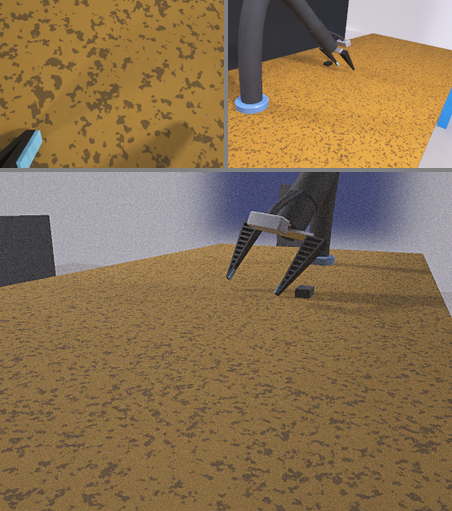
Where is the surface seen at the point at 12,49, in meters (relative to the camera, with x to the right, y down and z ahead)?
(-0.062, -0.021, 0.109)

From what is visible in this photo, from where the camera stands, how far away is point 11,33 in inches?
4.43

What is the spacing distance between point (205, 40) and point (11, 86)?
0.134 meters

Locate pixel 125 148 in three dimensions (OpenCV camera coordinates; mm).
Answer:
(7, 36, 100)

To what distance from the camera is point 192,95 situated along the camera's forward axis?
115 millimetres

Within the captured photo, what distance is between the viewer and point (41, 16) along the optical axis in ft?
0.389

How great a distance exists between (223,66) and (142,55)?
2.28 inches

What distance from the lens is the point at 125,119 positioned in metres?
0.105

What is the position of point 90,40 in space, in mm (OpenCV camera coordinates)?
(-14, -29, 118)

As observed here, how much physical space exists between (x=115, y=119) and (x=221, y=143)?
65 mm

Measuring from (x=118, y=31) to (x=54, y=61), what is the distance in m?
0.048

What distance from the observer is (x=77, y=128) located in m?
0.100

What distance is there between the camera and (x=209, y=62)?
0.124 metres

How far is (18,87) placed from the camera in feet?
0.337

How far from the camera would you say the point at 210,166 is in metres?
0.103

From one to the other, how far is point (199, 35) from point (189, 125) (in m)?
0.067

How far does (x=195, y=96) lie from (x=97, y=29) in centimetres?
7.9

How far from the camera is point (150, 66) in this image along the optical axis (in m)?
0.117
